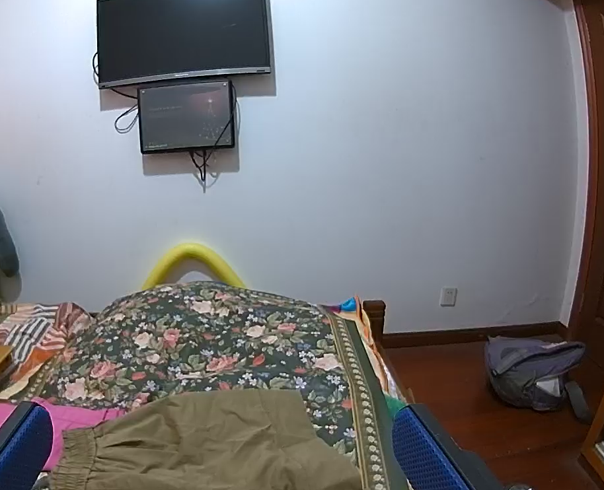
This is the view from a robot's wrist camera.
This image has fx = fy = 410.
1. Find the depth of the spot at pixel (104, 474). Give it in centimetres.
38.0 cm
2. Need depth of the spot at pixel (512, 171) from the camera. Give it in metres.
1.879 m
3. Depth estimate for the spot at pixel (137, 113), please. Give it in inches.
62.7 in
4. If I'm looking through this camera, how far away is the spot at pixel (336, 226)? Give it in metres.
1.823 m
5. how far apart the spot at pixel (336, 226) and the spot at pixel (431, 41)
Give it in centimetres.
101.1 cm
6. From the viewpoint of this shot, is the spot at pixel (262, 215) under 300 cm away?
yep
